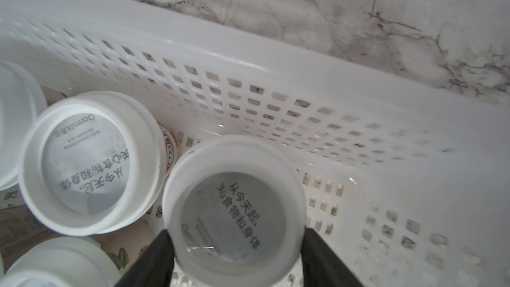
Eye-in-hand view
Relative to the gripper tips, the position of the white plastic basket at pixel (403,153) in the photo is higher.
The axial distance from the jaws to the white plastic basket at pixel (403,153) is 3 cm.
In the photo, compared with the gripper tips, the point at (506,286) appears lower.
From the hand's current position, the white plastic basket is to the right.
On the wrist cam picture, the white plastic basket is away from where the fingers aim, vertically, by 3 cm up.
